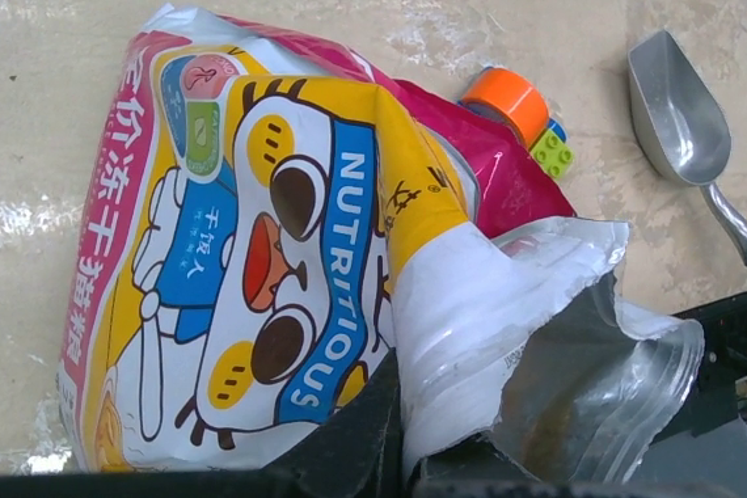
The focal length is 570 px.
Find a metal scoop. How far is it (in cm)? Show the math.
Pixel: (680, 127)
Edges: (662, 174), (729, 133)
Span in pixels = √((729 − 662)² + (174 − 133)²) = 79 px
Physical span ≈ 7.3 cm
Distance from the camera = focal length × physical span / span in pixels = 570 × 7.3 / 79 = 52.7 cm
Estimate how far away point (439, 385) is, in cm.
9.6
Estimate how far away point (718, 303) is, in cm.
56.5
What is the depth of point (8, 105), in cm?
32.5
